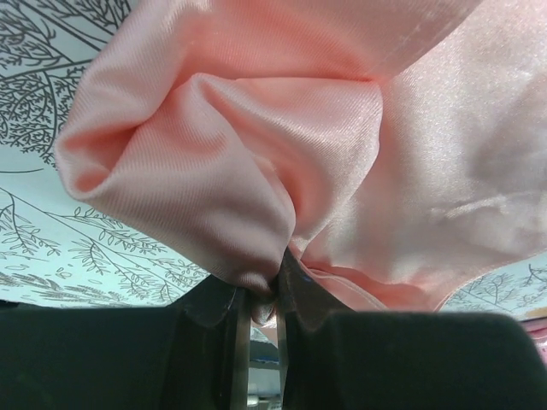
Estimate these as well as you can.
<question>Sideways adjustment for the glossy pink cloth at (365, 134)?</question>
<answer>I'd say 0.031 m right.</answer>
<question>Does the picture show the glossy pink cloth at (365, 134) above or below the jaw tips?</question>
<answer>The glossy pink cloth at (365, 134) appears above the jaw tips in the picture.</answer>
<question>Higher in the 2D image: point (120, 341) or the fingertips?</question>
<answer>The fingertips are higher in the 2D image.</answer>
